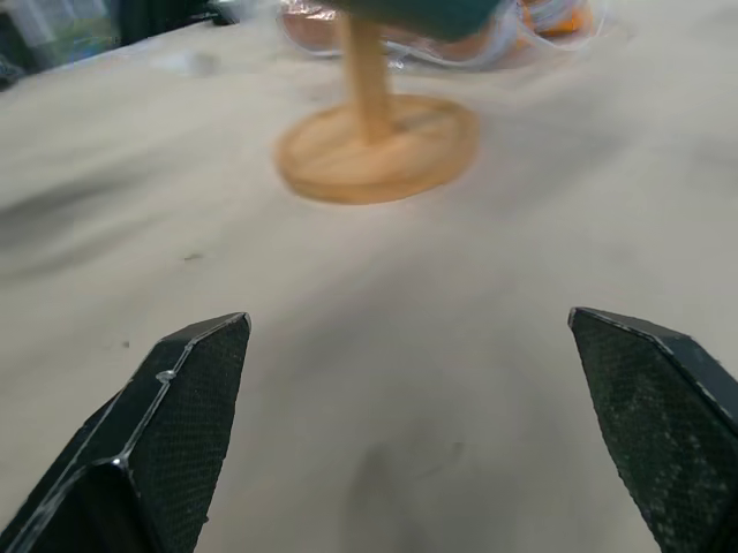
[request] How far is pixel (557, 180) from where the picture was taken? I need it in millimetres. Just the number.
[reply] 223
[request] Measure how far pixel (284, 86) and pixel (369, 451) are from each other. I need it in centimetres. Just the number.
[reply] 37
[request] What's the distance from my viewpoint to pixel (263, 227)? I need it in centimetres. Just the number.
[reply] 23
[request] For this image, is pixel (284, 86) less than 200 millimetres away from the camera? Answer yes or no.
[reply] No
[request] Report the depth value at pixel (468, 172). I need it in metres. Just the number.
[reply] 0.25
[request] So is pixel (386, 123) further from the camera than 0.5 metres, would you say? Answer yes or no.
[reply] No
